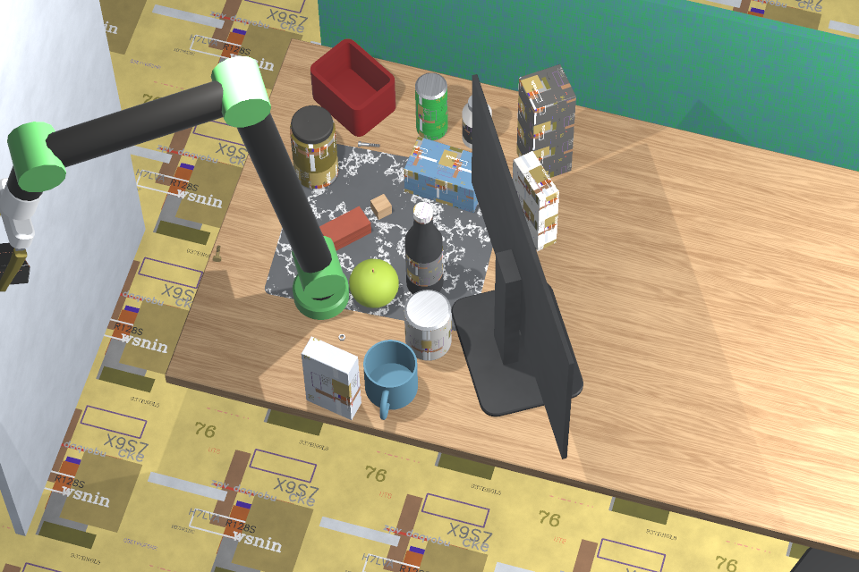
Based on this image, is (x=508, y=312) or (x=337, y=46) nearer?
(x=508, y=312)

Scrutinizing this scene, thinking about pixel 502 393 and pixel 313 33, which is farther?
pixel 313 33

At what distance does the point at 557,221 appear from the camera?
446.8 cm

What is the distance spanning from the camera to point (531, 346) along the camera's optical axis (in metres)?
4.244

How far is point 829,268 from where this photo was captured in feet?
14.768

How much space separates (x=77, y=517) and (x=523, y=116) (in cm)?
131.4

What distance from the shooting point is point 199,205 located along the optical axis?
5.550 metres

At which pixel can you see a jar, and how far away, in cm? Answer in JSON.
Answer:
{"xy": [314, 147], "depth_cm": 446.6}

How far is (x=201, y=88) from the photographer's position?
3889 mm

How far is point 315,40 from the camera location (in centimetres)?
574.0

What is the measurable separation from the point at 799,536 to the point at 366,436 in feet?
4.067

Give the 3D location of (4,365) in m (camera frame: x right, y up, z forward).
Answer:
(-0.739, -0.138, 4.801)

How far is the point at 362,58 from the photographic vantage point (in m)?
4.627

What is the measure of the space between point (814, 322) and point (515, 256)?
1.866 ft

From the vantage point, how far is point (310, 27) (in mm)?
5756

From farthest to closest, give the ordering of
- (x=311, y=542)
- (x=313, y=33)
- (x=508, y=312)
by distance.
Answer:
(x=313, y=33)
(x=311, y=542)
(x=508, y=312)

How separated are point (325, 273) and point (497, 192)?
330mm

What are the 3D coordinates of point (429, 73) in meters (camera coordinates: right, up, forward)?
(0.001, 0.349, 4.534)
